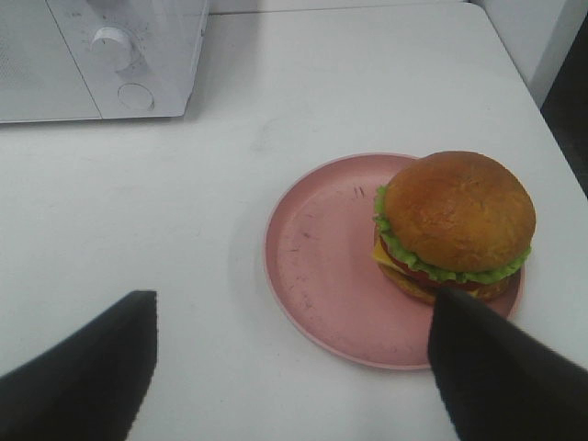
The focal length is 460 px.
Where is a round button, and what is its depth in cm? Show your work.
Location: (135, 96)
Endpoints: (118, 96), (152, 96)
Size in the image = 152 - 118 = 34 px
Physical size ≈ 3.6 cm
Depth = focal length · physical size / size in the image = 460 · 3.6 / 34 = 48.7 cm
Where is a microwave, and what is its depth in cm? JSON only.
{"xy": [80, 59], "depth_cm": 45.6}
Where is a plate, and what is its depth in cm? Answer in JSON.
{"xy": [329, 287], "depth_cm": 38.7}
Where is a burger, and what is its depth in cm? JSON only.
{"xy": [454, 220], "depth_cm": 31.8}
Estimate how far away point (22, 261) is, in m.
0.42
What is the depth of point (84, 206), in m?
0.46
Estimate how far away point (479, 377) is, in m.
0.10
